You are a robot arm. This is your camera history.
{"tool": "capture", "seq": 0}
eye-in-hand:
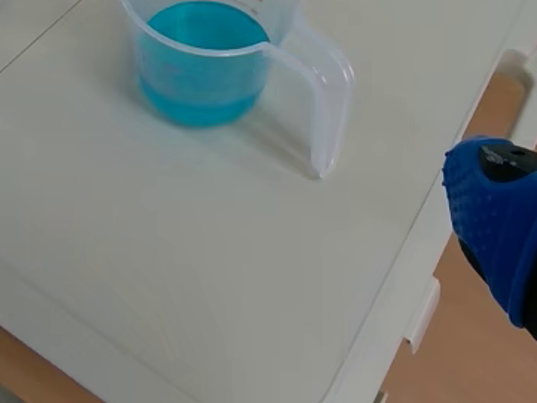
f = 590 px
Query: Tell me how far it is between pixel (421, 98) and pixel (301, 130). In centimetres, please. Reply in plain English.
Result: Between pixel (421, 98) and pixel (301, 130), the distance is 8.3 centimetres.
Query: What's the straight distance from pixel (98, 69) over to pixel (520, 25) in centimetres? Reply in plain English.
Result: The segment joining pixel (98, 69) and pixel (520, 25) has a length of 28.7 centimetres.
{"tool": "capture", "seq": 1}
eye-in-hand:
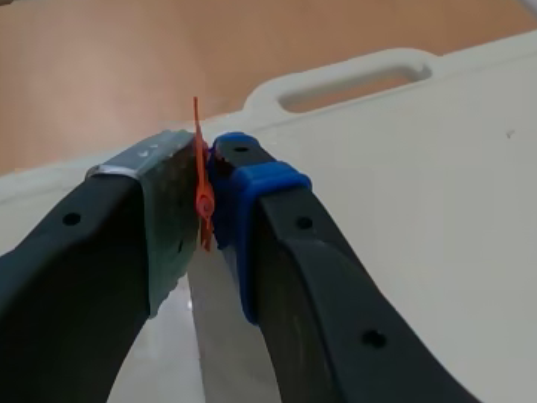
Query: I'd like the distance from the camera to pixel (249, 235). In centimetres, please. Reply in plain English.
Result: From the viewpoint of this photo, pixel (249, 235) is 10.4 centimetres away.
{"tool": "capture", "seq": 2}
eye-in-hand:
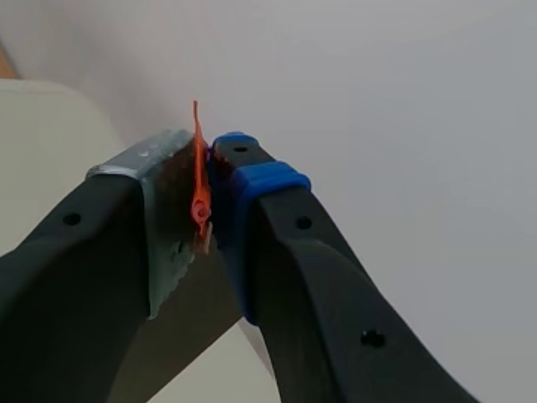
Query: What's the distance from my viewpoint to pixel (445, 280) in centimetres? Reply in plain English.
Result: Measured from the camera, pixel (445, 280) is 62.0 centimetres away.
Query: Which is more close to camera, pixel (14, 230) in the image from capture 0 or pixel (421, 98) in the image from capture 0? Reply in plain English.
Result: Weighing pixel (14, 230) in the image from capture 0 against pixel (421, 98) in the image from capture 0 for camera distance, the nearer is pixel (14, 230) in the image from capture 0.
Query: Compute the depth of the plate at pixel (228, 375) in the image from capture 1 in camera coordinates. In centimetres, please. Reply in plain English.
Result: The estimated depth of the plate at pixel (228, 375) in the image from capture 1 from the camera is 26.7 centimetres.
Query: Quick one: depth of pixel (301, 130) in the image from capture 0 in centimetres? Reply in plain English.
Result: The z-distance from the camera to pixel (301, 130) in the image from capture 0 is 34.5 centimetres.
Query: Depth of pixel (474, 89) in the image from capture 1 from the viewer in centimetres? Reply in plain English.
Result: Pixel (474, 89) in the image from capture 1 sits 35.8 centimetres from the camera.
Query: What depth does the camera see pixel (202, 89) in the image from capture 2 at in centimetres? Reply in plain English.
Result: The image puts pixel (202, 89) in the image from capture 2 at a depth of 74.6 centimetres.
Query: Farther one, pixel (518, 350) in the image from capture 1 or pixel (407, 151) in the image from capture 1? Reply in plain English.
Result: For pixel (518, 350) in the image from capture 1 versus pixel (407, 151) in the image from capture 1, the deeper object is pixel (407, 151) in the image from capture 1.
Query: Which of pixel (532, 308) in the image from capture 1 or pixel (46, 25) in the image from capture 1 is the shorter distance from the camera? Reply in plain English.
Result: The nearer to the camera, of pixel (532, 308) in the image from capture 1 and pixel (46, 25) in the image from capture 1, is pixel (532, 308) in the image from capture 1.
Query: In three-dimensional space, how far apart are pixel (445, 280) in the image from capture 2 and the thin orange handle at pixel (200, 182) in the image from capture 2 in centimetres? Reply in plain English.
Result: Measured point to point, pixel (445, 280) in the image from capture 2 and the thin orange handle at pixel (200, 182) in the image from capture 2 are 54.2 centimetres apart.
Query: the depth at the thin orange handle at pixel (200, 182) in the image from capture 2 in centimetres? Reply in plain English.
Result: The range from the camera to the thin orange handle at pixel (200, 182) in the image from capture 2 is 12.4 centimetres.
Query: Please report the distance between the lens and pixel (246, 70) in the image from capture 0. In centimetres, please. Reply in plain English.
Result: The camera sees pixel (246, 70) in the image from capture 0 at a depth of 28.8 centimetres.
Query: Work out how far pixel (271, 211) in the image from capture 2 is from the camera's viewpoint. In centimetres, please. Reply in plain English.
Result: The estimated depth of pixel (271, 211) in the image from capture 2 from the camera is 9.5 centimetres.
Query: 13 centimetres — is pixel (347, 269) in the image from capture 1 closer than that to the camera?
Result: yes
